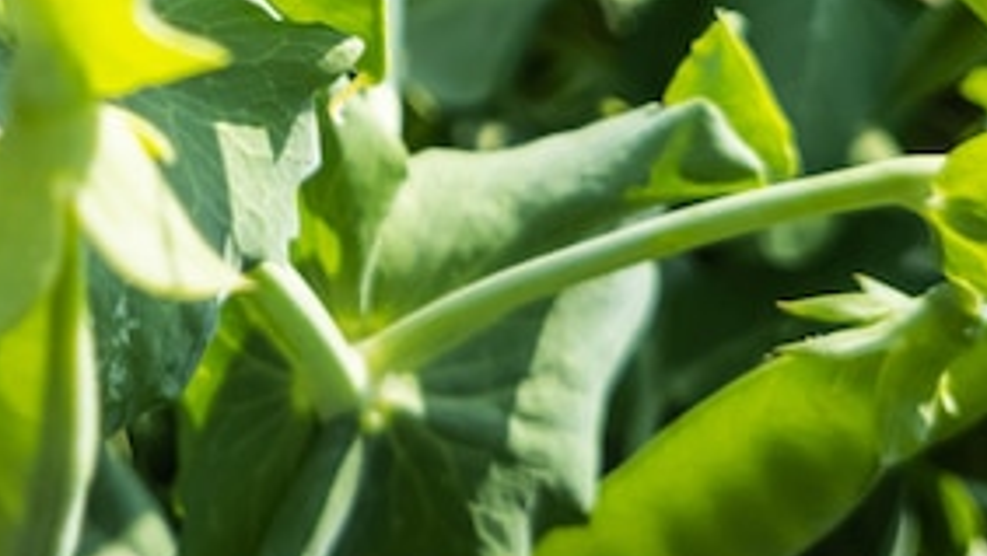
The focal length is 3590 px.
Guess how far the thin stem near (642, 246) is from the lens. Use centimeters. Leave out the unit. 31.6
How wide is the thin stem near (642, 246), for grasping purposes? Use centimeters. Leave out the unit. 0.3
